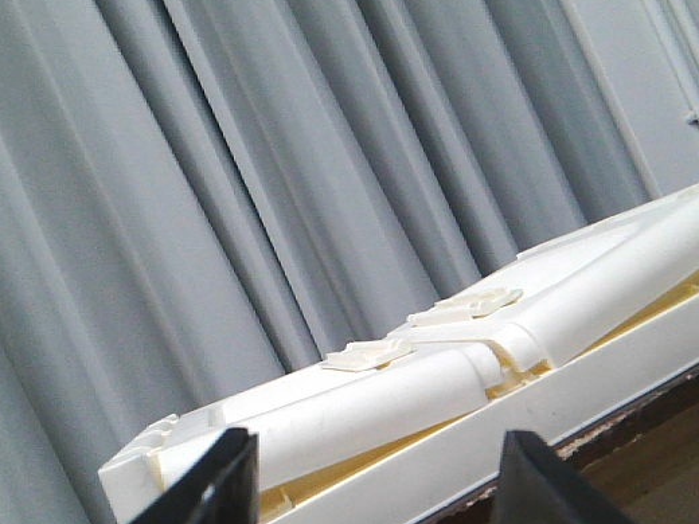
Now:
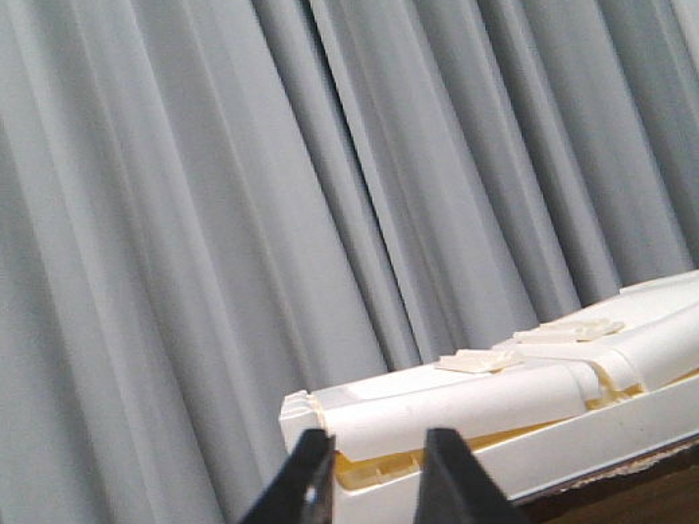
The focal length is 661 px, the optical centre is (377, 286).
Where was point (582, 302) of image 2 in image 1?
[484, 277]
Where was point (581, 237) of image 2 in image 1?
[475, 208]
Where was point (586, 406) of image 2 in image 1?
[488, 395]
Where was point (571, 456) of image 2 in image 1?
[477, 458]
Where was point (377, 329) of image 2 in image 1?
[269, 331]
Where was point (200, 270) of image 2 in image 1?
[54, 289]
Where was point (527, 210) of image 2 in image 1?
[416, 185]
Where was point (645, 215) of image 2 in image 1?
[536, 180]
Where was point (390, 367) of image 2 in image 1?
[289, 370]
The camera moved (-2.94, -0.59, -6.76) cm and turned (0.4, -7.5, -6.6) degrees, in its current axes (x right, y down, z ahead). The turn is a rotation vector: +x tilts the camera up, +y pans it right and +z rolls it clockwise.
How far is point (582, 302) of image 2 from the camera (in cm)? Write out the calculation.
Match in image 1: (484, 277)
Lens distortion: small
Without the rotation = (484, 277) rotated by (-0.4, 7.5, 6.6) degrees = (575, 299)
Parallax in x = 575 - 582 = -7 px, too small to triangulate
Estimated depth ≈ 93.9 cm
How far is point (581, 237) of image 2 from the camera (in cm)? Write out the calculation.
Match in image 1: (475, 208)
Lens distortion: small
Without the rotation = (475, 208) rotated by (-0.4, 7.5, 6.6) degrees = (574, 228)
Parallax in y = 228 - 237 = -9 px, too small to triangulate
Estimated depth ≈ 92.8 cm
